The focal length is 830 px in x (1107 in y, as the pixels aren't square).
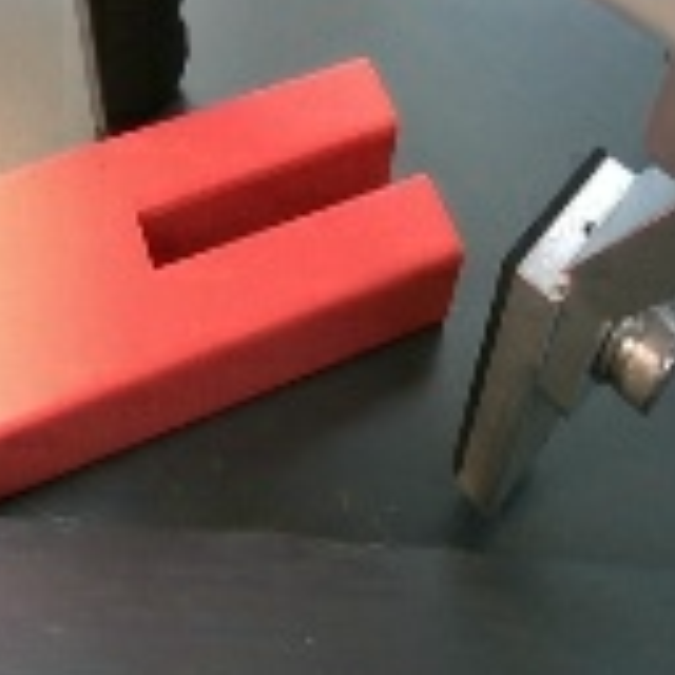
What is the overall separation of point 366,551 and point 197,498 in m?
0.030

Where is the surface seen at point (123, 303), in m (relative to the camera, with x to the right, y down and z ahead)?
(-0.034, -0.004, 0.129)

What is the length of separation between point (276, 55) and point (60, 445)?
0.087 meters

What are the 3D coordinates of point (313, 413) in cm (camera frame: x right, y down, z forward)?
(-0.4, 1.0, 14.1)

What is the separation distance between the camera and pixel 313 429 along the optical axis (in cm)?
14.0

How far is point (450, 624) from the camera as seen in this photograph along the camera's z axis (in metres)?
0.101

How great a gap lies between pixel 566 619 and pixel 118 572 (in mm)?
58

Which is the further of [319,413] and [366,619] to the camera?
[319,413]

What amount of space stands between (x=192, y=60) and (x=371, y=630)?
0.370 feet

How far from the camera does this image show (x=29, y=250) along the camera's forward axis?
0.433 feet

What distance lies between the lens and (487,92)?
0.598 ft

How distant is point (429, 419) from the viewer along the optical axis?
143 mm

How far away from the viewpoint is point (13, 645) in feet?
0.283

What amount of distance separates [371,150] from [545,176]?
1.57 inches

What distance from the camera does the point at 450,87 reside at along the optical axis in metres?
0.182

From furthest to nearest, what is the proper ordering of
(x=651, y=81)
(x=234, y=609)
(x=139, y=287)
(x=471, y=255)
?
(x=651, y=81)
(x=471, y=255)
(x=139, y=287)
(x=234, y=609)

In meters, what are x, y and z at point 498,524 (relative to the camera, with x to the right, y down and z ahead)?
(0.026, 0.023, 0.135)

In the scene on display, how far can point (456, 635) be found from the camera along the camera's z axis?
9.9 centimetres

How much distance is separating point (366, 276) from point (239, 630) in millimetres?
56

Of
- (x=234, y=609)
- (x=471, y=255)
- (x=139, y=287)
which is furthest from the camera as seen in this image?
(x=471, y=255)

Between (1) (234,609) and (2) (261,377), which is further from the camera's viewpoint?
(2) (261,377)

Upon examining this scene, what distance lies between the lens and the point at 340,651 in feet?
0.303
